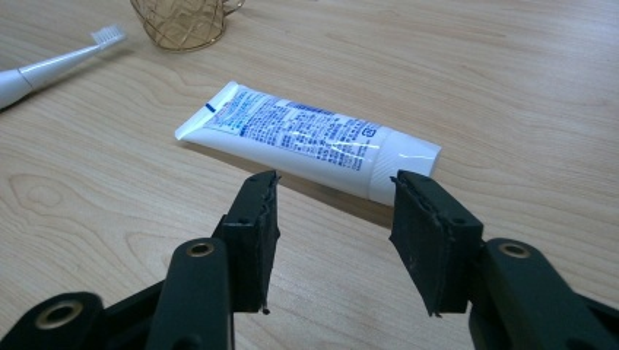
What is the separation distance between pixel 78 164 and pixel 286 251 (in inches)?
5.91

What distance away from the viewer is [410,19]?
0.289 metres

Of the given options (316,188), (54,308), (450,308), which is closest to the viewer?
(54,308)

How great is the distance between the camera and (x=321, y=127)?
16.7 centimetres

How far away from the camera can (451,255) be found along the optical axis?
0.071 m

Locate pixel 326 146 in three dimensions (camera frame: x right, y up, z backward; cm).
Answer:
(0.9, 1.4, -16.1)

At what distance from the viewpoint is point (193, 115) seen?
0.225m

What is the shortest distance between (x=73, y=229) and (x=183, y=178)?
0.208ft

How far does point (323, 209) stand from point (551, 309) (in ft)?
0.422

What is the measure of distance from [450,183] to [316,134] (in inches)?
3.32

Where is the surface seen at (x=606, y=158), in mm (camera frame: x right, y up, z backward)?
(179, 10, -189)

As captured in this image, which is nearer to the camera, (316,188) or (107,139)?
(316,188)

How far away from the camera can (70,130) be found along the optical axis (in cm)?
22.1

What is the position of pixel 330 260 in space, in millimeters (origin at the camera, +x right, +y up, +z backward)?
(11, -43, -159)

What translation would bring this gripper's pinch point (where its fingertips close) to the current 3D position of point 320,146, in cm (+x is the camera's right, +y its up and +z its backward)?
(-0.3, 2.1, -5.0)

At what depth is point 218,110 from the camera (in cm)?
21.8

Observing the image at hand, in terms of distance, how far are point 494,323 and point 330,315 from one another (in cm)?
9.1

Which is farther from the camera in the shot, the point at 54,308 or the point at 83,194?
the point at 83,194

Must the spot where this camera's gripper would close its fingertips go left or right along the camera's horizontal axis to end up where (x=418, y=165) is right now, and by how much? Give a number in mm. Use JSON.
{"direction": "right", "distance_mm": 42}

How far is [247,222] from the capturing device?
0.074 m

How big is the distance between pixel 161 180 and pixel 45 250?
0.221 ft

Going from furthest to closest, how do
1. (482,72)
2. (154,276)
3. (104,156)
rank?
(482,72), (104,156), (154,276)

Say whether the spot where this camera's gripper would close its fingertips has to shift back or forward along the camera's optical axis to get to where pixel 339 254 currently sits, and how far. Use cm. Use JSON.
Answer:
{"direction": "forward", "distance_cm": 4.8}

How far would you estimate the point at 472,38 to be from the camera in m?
0.268

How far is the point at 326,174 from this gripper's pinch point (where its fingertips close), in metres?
0.053

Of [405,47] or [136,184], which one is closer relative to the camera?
[136,184]

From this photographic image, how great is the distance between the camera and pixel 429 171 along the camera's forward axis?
0.479 ft
